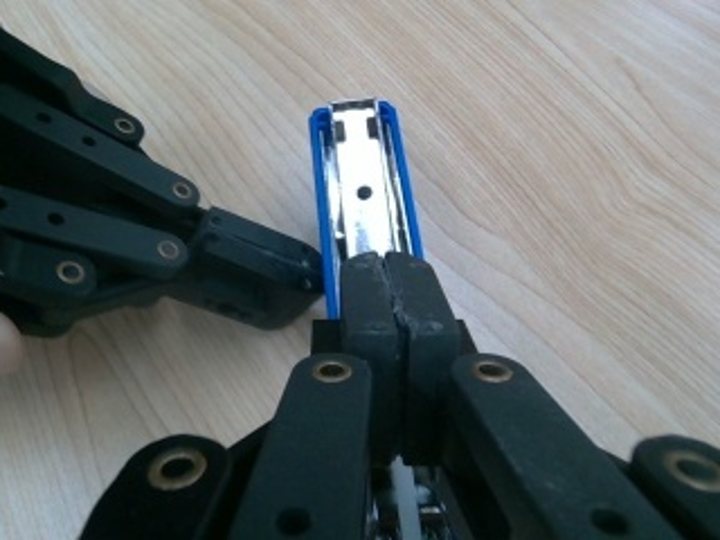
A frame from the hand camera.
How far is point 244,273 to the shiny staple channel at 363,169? Best guess: 4.0 centimeters.
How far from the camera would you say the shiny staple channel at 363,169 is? It's about 11.4 centimeters away.
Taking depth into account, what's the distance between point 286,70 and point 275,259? Looks like 10.8 centimeters.
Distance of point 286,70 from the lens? It's roughly 20.1 centimeters from the lens.
